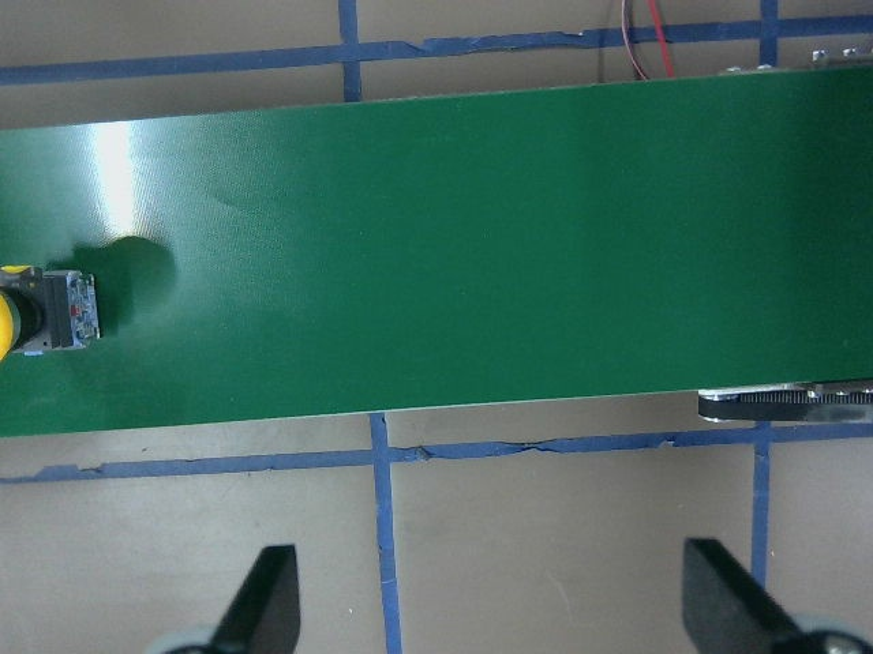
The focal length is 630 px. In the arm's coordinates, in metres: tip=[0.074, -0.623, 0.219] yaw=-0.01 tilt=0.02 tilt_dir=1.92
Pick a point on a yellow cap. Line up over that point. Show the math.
Yellow cap: pixel (7, 319)
Where the gripper would land: (466, 413)
Gap right in the image ≈ -0.189 m
Gap up in the image ≈ 0.056 m
Image right, in the arm's axes = (cos(yaw), sin(yaw)) = (cos(-0.01), sin(-0.01)) = (1.000, -0.010)
Image up, in the arm's axes = (-sin(yaw), cos(yaw)) = (0.010, 1.000)
Move = gap right × image right + gap up × image up = -0.189 × (1.000, -0.010) + 0.056 × (0.010, 1.000) = (-0.188, 0.058) m
Target = tip + move = (0.074, -0.623) + (-0.188, 0.058) = (-0.114, -0.565) m
Distance to move = √((-0.188)² + 0.058²) = 0.197 m
Lined up to begin with (within 0.02 m)? 0.197 ≥ 0.02, so no
